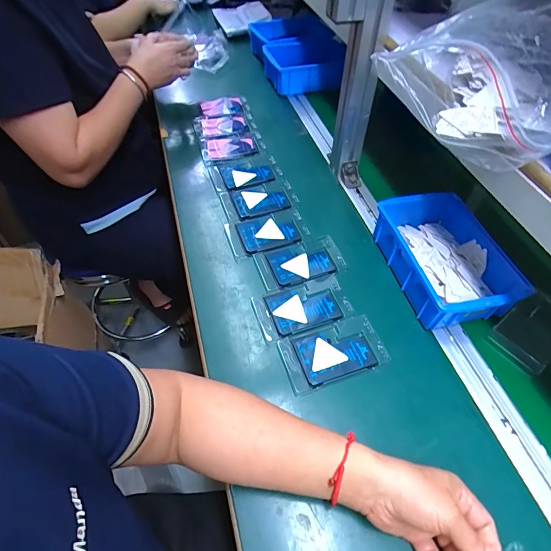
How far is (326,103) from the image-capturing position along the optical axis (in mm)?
835

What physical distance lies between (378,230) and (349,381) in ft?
0.77

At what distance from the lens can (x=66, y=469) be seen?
22.6 cm

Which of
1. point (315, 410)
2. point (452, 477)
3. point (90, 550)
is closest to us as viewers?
point (90, 550)

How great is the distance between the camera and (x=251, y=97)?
853 millimetres

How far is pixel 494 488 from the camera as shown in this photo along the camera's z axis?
38.7cm

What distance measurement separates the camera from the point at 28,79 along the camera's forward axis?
871 millimetres

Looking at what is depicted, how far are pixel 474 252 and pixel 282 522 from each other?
1.395 feet

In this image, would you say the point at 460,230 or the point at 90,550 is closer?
the point at 90,550

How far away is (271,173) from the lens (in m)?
0.67

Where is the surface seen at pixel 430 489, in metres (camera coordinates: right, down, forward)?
(0.130, 0.179, 0.310)

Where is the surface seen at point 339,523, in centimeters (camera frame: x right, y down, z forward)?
(6.4, 24.6, 36.7)

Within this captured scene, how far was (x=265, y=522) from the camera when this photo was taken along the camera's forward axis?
0.36 metres

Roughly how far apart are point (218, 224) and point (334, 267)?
0.688ft

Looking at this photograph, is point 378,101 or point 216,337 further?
point 378,101

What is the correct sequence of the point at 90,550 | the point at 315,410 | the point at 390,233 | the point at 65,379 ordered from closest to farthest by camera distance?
1. the point at 90,550
2. the point at 65,379
3. the point at 315,410
4. the point at 390,233

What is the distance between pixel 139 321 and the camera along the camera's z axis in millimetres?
1247

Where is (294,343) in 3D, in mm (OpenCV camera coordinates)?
(24, 88, 479)

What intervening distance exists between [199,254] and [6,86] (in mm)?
775

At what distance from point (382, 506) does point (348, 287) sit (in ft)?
0.90

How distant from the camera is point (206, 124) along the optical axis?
0.77 m

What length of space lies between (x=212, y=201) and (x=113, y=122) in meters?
0.21

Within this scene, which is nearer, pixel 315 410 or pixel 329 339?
pixel 315 410
